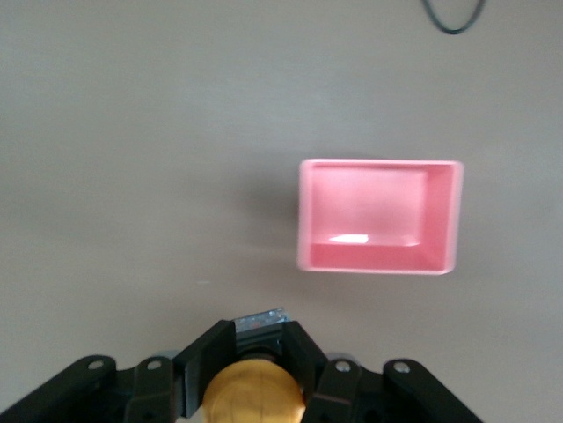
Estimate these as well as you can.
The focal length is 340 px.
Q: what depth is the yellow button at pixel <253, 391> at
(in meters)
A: 0.124 meters.
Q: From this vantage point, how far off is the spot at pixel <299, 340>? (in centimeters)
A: 13.4 centimeters.
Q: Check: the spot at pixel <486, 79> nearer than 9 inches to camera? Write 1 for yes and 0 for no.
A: 0
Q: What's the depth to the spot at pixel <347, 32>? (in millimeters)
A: 361 millimeters.
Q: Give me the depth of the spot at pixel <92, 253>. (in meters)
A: 0.421 meters.
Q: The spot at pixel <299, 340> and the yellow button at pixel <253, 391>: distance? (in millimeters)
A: 25 millimeters.
